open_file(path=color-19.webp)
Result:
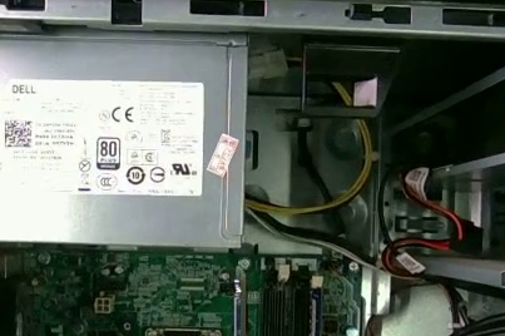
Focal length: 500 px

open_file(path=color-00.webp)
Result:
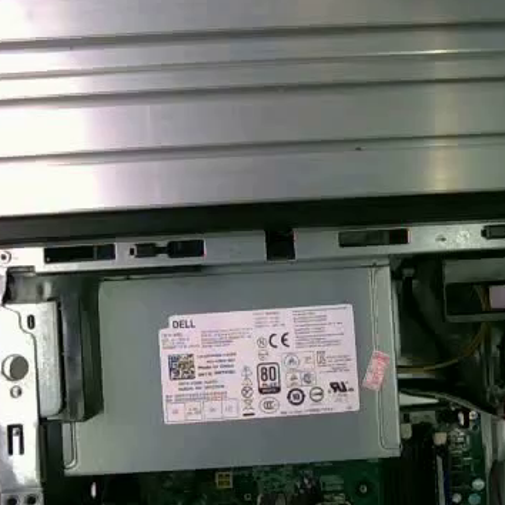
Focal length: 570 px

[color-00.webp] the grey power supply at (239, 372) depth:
22.3 centimetres
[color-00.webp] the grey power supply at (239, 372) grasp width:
7.8 centimetres
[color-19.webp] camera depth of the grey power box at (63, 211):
18.7 centimetres
